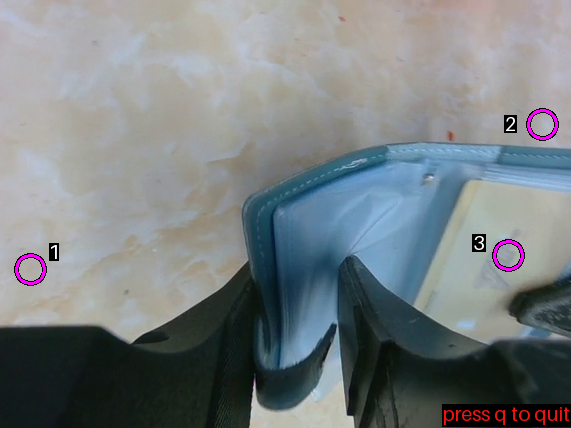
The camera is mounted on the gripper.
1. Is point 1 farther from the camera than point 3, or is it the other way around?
point 1
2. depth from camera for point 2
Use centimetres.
29.9
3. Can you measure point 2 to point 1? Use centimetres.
36.0
